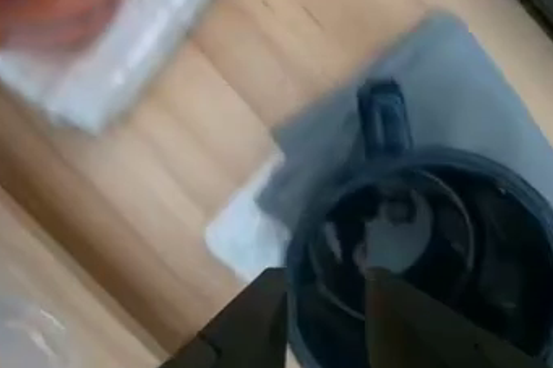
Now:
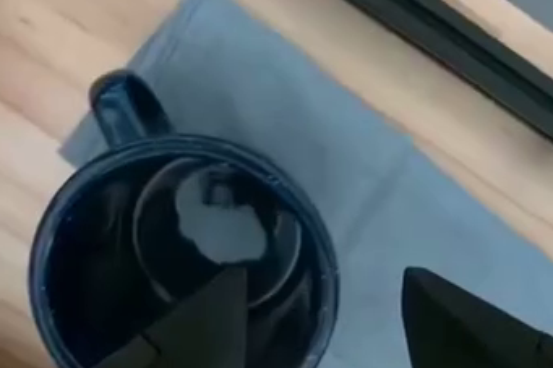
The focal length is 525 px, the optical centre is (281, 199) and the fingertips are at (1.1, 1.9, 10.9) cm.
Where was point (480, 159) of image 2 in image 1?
out of view
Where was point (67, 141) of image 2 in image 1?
[277, 125]
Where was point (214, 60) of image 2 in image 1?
[448, 87]
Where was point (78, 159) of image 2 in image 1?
[291, 149]
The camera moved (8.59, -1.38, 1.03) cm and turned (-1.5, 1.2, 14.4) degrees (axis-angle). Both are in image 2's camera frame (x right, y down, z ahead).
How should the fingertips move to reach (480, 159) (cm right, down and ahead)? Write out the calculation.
Match in image 1: out of view, so can't triangulate
Depth by eye ≈ 26.0 cm
Right of the camera = (x − centre x) × depth ÷ focal length = (480 − 281) × 26.0 ÷ 525 = 9.9 cm
Down from the camera = (y − centre y) × depth ÷ focal length = (159 − 199) × 26.0 ÷ 525 = -2.0 cm
Offset = (right, down, depth) − fingertips = (9.9, -2.0, 26.0) − (1.1, 1.9, 10.9) = (8.8, -3.9, 15.1) cm
Between the fingers? no
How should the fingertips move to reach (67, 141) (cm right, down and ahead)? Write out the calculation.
Match in image 1: (277, 125)
Lens distortion: small
Without the rotation = (277, 125) rotated by (1.5, -1.2, -14.4) degrees = (246, 116)
Shift in x = 246 − 67 = 179 px
Pixels from centre = 246 − 281 = -35 px
Depth = (focal length × move right − pixels from centre × move ahead) ÷ shift = (525 × 8.59 − (-35) × 1.03) ÷ 179 = (4509.75 − (-36.05)) ÷ 179 = 4545.8 ÷ 179 = 25.4 cm
Right of the camera = (x − centre x) × depth ÷ focal length = (67 − 281) × 25.4 ÷ 525 = -10.4 cm
Down from the camera = (y − centre y) × depth ÷ focal length = (141 − 199) × 25.4 ÷ 525 = -2.8 cm
Offset = (right, down, depth) − fingertips = (-10.4, -2.8, 25.4) − (1.1, 1.9, 10.9) = (-11.5, -4.7, 14.5) cm
Between the fingers? no
